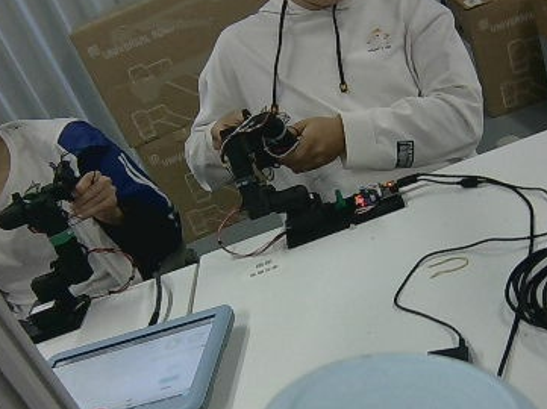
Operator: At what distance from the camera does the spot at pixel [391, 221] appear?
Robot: 106.1 centimeters
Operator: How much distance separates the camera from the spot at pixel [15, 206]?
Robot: 116.0 centimeters
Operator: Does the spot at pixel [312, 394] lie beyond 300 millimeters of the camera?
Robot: No
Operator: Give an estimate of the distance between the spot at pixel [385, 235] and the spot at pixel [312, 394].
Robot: 91.6 centimeters
